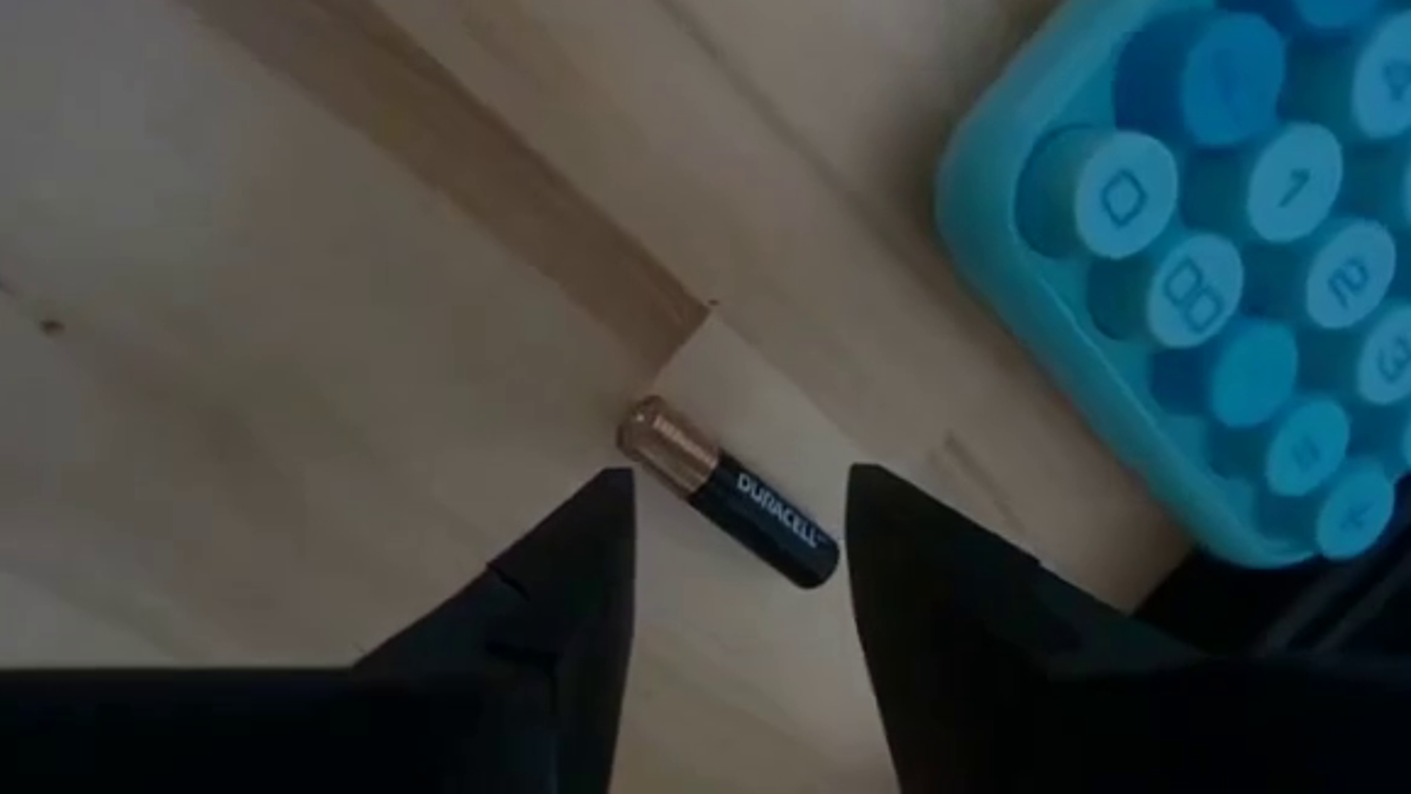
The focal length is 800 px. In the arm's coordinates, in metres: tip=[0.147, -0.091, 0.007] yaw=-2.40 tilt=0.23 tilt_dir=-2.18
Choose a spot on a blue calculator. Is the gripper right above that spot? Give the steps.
Blue calculator: pixel (1229, 257)
Going straight down, the gripper lands at: (699, 456)
Offset right in the picture ≈ 0.066 m
Offset up in the picture ≈ 0.032 m
Picture right, in the arm's axes = (cos(yaw), sin(yaw)) = (cos(-2.40), sin(-2.40)) = (-0.737, -0.675)
Picture up, in the arm's axes = (-sin(yaw), cos(yaw)) = (0.675, -0.737)
Move = offset right × picture right + offset up × picture up = 0.066 × (-0.737, -0.675) + 0.032 × (0.675, -0.737) = (-0.027, -0.068) m
Target = tip + move = (0.147, -0.091) + (-0.027, -0.068) = (0.120, -0.159) m
Length of the move = √((-0.027)² + (-0.068)²) = 0.073 m
Lined up (within 0.02 m)? 0.073 ≥ 0.02, so no
